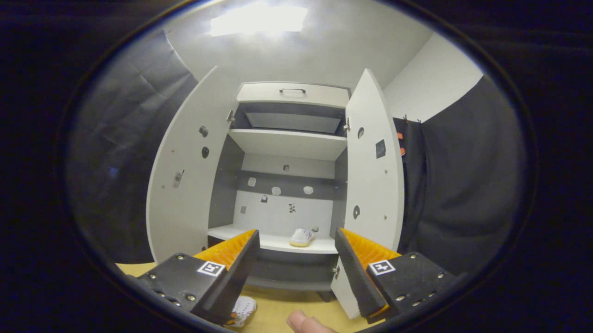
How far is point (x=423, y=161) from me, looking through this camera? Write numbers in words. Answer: Eighty-nine centimetres.
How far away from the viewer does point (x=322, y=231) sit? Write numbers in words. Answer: Sixty-eight centimetres.
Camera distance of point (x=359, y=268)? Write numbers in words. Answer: Seven centimetres.
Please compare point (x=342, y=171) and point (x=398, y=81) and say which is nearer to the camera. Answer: Point (x=342, y=171).
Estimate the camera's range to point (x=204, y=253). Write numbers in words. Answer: Eight centimetres.
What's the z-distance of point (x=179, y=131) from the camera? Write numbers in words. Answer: Twenty-seven centimetres.
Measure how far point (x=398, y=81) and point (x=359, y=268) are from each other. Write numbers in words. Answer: Two hundred forty-eight centimetres.
